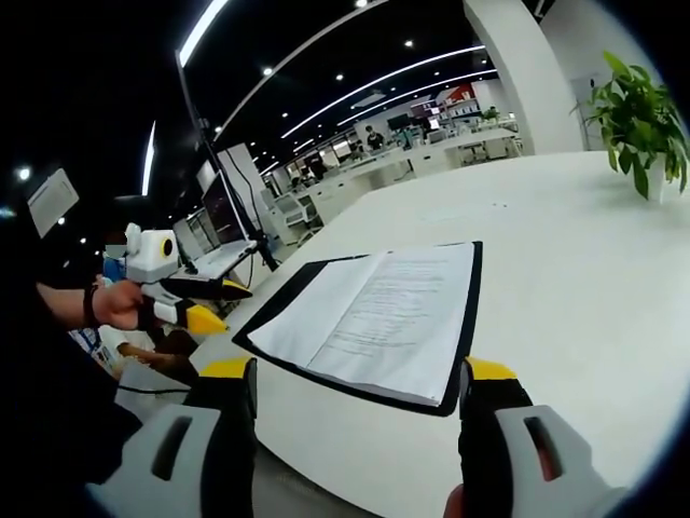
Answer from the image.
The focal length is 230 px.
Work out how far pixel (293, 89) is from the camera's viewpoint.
Around 3269 mm
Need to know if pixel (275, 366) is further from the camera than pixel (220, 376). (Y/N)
Y
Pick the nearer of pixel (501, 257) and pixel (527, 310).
Pixel (527, 310)
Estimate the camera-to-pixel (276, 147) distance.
Around 4893 mm
